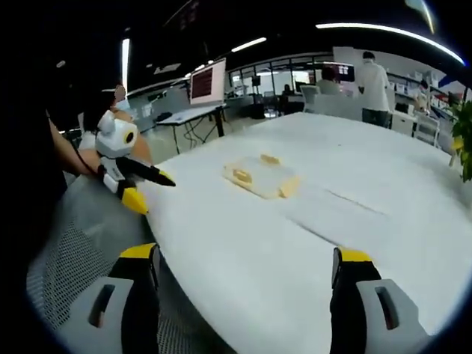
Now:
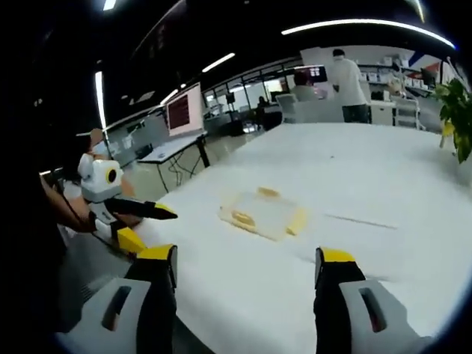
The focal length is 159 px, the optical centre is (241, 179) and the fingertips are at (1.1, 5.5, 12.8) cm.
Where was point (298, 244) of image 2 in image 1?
[288, 206]
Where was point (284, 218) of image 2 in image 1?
[279, 183]
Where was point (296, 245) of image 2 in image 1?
[286, 206]
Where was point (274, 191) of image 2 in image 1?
[275, 158]
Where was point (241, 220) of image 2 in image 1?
[240, 177]
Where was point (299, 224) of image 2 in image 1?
[291, 190]
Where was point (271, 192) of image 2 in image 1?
[272, 160]
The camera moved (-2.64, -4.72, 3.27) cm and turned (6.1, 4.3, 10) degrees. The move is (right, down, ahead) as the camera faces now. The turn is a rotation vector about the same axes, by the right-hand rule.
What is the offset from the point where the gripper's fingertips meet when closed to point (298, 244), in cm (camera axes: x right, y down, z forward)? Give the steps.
In image 1: (288, 206)
Lens distortion: too large to triangulate
Estimated depth ≈ 24.3 cm
Right of the camera ≈ 9.9 cm
Down from the camera ≈ 11.1 cm
From the fingertips = (right, down, depth) − fingertips = (9.9, 11.1, 24.3) − (1.1, 5.5, 12.8) = (8.8, 5.6, 11.5) cm
Between the fingers? no
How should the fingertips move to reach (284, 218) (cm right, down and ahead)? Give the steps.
In image 1: (279, 183)
Lens distortion: too large to triangulate
Estimated depth ≈ 30.7 cm
Right of the camera ≈ 8.8 cm
Down from the camera ≈ 8.0 cm
From the fingertips = (right, down, depth) − fingertips = (8.8, 8.0, 30.7) − (1.1, 5.5, 12.8) = (7.7, 2.5, 17.9) cm
Between the fingers? no
